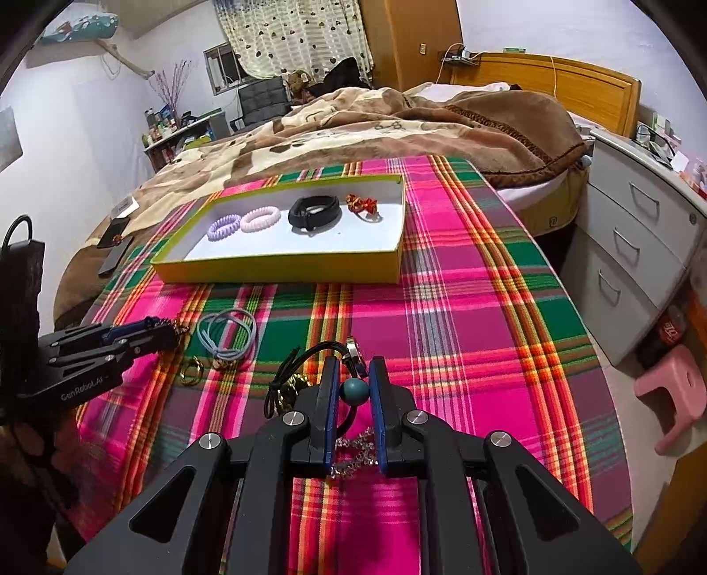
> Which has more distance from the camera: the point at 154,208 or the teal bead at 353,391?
the point at 154,208
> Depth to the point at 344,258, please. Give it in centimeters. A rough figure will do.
20 centimetres
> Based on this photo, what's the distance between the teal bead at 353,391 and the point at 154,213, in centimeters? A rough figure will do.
86 centimetres
